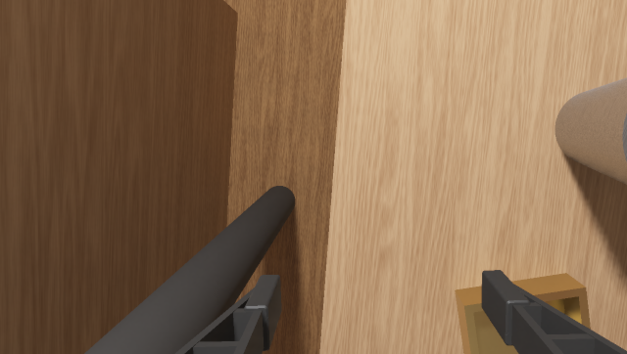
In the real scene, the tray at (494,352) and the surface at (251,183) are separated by 0.991 m, point to point.
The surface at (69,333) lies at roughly 0.589 m from the camera.
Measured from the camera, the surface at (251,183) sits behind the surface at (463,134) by 0.950 m.
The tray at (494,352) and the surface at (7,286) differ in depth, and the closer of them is the tray at (494,352).
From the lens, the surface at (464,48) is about 0.320 m away.
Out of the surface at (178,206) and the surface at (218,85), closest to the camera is the surface at (178,206).
